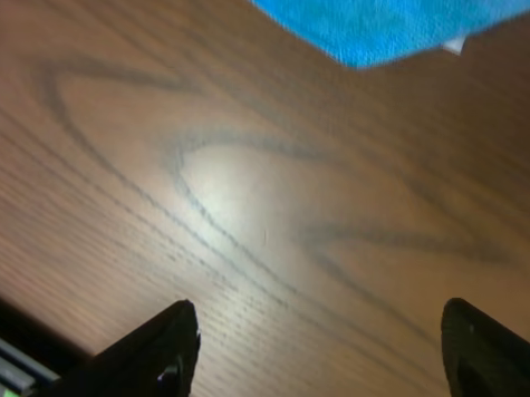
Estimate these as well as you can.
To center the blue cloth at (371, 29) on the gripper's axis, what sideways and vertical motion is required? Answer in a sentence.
Move 1.1 inches to the right and 2.8 inches up.
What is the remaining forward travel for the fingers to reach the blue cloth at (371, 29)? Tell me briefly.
5.0 inches more.
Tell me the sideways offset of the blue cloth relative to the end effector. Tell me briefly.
1.1 inches to the right, more or less.
